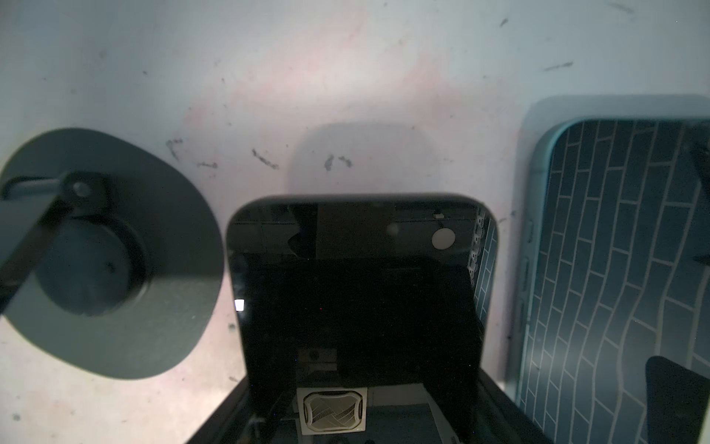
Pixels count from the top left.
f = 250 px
offset from gripper axis to the teal phone near (622,269): right by 8.8 centimeters, up by 4.0 centimeters
tool tip to the teal phone near (622,269) along axis: 0.7 centimeters
